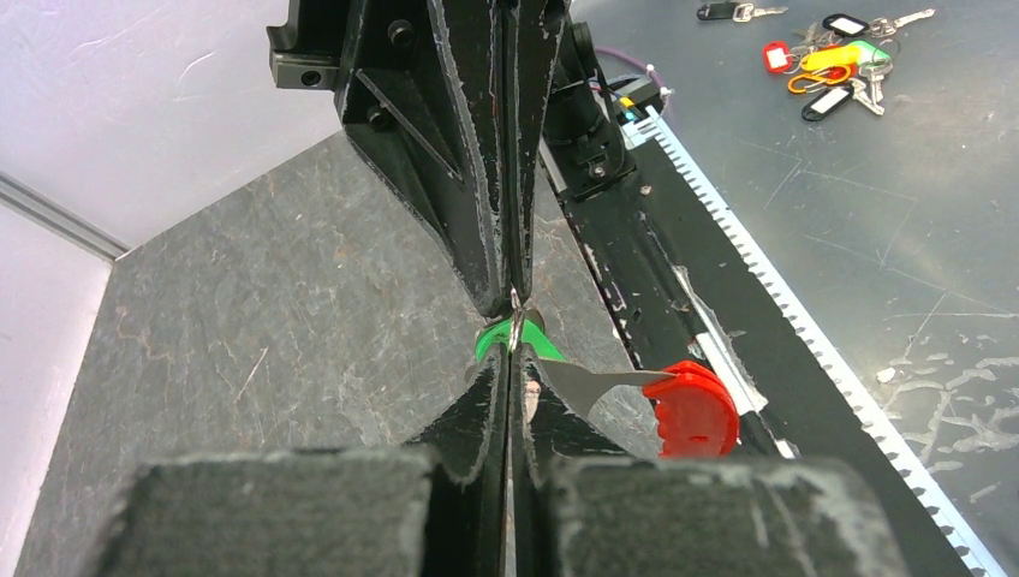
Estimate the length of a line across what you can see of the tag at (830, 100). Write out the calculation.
Real span ~ 4.6 cm
Edge pixels: (804, 119), (849, 88)
Span in the image = sqrt((849 - 804)**2 + (119 - 88)**2) = 55 px
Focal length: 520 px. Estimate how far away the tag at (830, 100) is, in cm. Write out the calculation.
Depth = focal length * real span / span in the image = 520 * 4.6 / 55 = 43.5 cm
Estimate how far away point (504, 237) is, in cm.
14.1
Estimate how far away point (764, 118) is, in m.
0.486
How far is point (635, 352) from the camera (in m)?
0.419
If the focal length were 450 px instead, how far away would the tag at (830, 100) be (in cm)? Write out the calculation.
Depth = focal length * real span / span in the image = 450 * 4.6 / 55 = 37.6 cm
